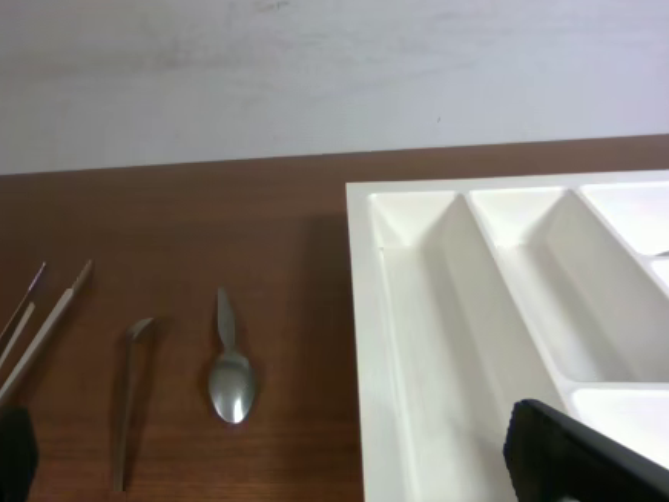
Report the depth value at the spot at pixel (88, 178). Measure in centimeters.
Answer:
approximately 56.8 centimeters
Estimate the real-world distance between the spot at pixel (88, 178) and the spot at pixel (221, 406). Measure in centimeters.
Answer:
approximately 40.6 centimeters
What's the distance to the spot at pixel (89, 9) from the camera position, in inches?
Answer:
approximately 19.7 inches
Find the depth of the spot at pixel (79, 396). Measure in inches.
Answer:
approximately 11.6 inches
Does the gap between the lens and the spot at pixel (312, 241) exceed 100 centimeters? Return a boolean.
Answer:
false
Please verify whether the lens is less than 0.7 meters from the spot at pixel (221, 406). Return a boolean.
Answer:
true
